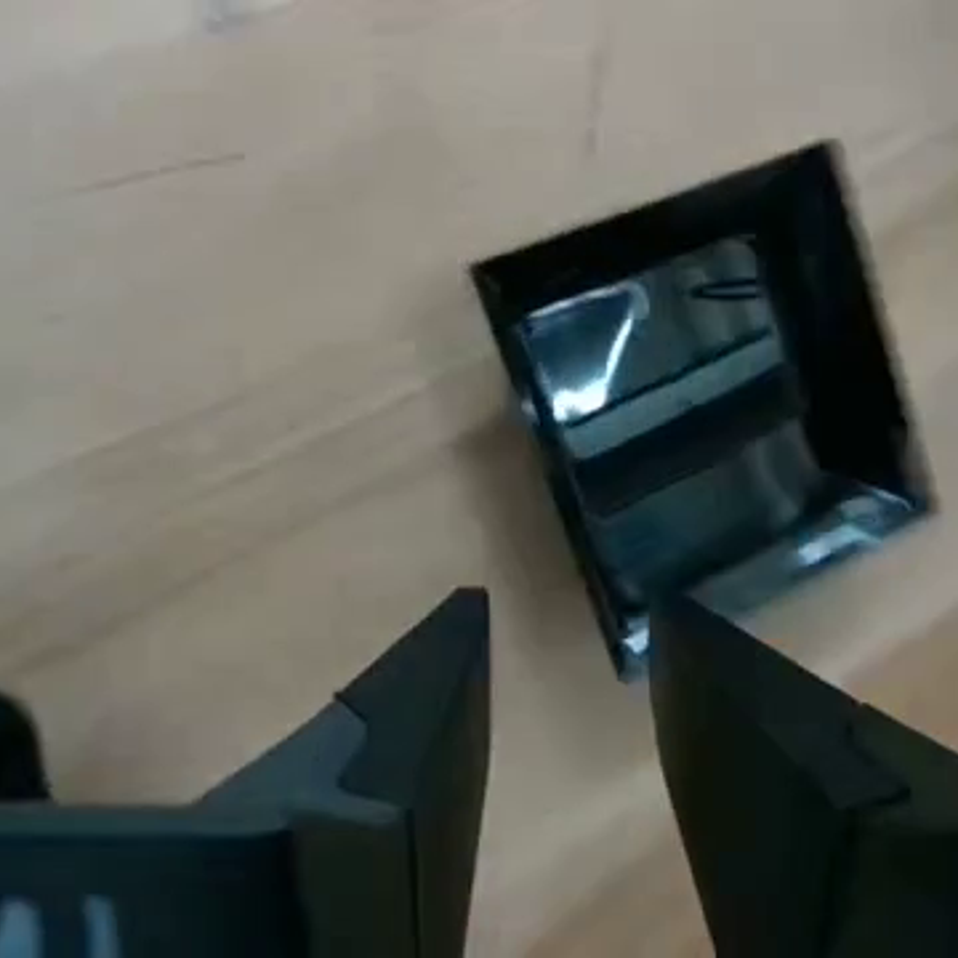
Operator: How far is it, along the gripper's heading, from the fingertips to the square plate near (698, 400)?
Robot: 0.03 meters
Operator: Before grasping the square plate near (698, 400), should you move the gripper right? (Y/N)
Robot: Y
